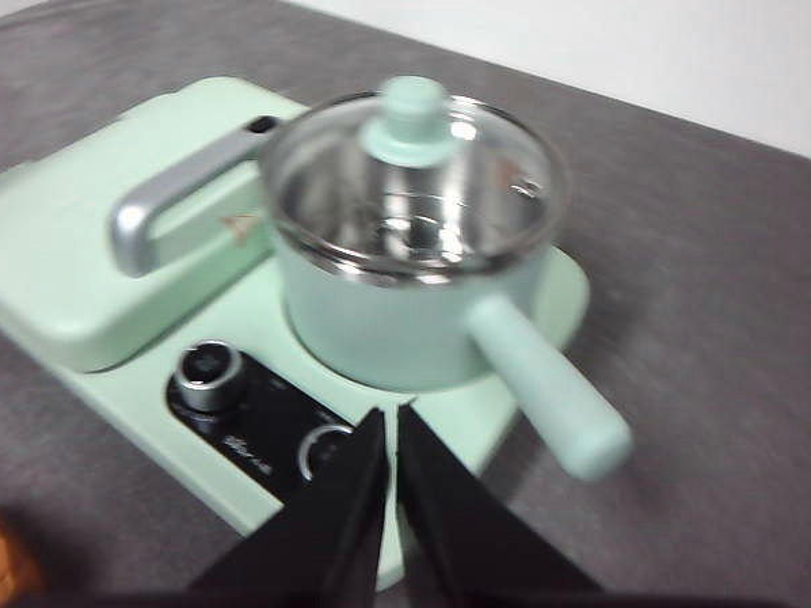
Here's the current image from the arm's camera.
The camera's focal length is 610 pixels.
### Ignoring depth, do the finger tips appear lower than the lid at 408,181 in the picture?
yes

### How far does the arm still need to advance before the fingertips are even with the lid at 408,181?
~18.8 cm

